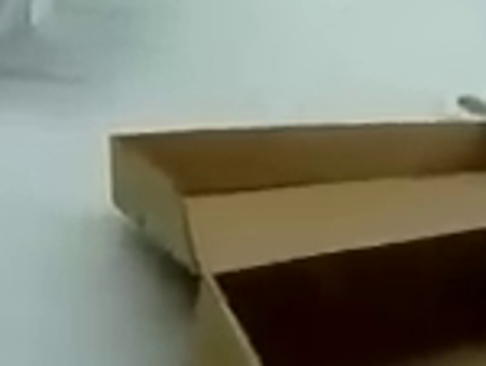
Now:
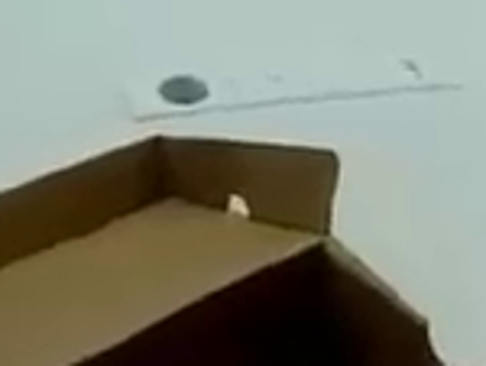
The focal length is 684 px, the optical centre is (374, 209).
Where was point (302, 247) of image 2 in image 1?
out of view
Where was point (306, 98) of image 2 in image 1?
out of view
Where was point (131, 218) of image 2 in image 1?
[463, 174]
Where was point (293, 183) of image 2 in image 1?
out of view
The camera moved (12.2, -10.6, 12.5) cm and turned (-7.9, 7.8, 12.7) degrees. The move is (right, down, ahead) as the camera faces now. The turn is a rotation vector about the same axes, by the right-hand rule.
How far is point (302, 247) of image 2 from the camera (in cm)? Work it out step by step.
Match in image 1: out of view, so can't triangulate
Depth ≈ 29.3 cm
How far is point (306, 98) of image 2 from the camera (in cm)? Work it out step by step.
Match in image 1: out of view, so can't triangulate
Depth ≈ 54.8 cm
